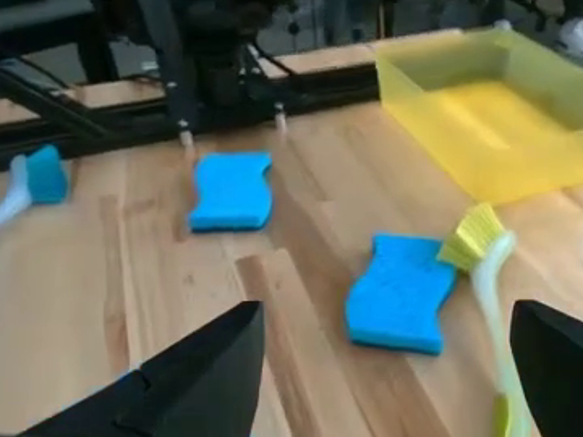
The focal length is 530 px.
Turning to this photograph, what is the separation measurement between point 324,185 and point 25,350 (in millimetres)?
282

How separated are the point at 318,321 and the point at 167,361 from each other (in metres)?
0.31

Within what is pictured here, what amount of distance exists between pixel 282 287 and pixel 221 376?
33.1 cm

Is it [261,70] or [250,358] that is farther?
[261,70]

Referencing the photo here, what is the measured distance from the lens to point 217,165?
0.52 m

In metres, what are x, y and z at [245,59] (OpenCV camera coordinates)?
(-0.051, -0.180, 0.605)

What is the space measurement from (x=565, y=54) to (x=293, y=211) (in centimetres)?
278.3

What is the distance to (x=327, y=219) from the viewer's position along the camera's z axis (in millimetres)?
470

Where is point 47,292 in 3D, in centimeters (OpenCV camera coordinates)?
(-18.8, 5.7, 42.6)

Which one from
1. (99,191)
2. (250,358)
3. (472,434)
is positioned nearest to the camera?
(250,358)

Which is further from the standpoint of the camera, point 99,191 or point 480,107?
point 480,107

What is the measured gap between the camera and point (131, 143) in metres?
0.59

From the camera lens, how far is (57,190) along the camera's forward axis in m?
0.52

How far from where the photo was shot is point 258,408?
328 millimetres

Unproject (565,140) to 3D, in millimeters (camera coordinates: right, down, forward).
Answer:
(235, -68, 428)

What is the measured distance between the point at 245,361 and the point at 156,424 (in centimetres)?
3.1

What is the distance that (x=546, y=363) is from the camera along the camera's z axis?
0.09m

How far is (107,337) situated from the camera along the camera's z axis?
384mm

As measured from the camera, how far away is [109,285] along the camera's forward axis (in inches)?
16.74

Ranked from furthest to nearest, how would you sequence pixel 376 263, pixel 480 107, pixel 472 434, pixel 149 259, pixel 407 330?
1. pixel 480 107
2. pixel 149 259
3. pixel 376 263
4. pixel 407 330
5. pixel 472 434

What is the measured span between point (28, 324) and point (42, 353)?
3.4 cm

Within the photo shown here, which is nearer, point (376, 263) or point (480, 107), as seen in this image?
point (376, 263)

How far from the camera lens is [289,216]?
0.48 m
